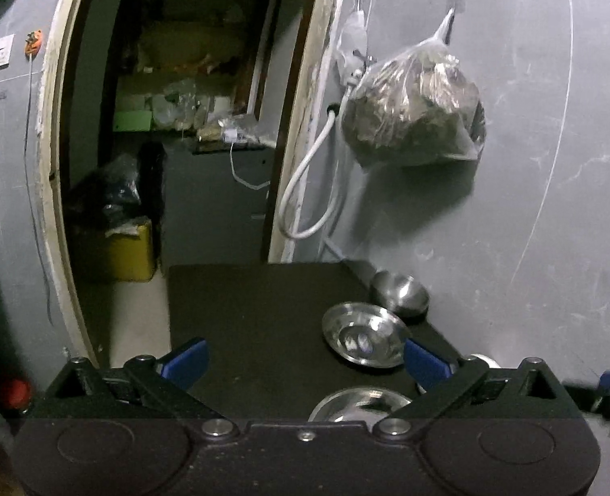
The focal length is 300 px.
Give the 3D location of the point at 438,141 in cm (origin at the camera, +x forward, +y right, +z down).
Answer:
(43.3, 21.6, -17.7)

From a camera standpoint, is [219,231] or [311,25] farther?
[219,231]

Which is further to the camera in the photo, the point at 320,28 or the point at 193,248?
the point at 193,248

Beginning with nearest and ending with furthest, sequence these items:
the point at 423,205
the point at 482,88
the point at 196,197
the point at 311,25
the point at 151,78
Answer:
1. the point at 482,88
2. the point at 423,205
3. the point at 311,25
4. the point at 196,197
5. the point at 151,78

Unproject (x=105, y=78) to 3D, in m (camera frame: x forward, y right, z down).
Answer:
(1.345, -1.242, -1.091)

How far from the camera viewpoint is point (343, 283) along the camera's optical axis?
650 millimetres

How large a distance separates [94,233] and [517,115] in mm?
1853

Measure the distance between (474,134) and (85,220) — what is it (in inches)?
69.88

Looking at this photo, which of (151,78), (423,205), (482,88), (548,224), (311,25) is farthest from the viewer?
(151,78)

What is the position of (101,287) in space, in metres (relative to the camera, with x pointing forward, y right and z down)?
(1.516, -1.244, 0.219)

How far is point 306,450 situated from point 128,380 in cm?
6.4

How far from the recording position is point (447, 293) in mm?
531

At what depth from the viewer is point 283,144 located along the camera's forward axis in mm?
887

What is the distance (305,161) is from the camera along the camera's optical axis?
0.730 metres

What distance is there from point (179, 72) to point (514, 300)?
2.052 metres

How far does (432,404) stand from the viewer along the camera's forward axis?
2.58 inches

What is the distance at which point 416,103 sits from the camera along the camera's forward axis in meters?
0.423

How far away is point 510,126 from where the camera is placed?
384 mm

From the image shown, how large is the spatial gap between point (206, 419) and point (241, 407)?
0.310 m

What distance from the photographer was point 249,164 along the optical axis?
118.6 centimetres

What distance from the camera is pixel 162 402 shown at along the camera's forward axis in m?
0.066

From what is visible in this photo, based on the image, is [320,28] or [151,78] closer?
[320,28]

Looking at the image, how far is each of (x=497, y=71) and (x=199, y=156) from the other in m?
1.025
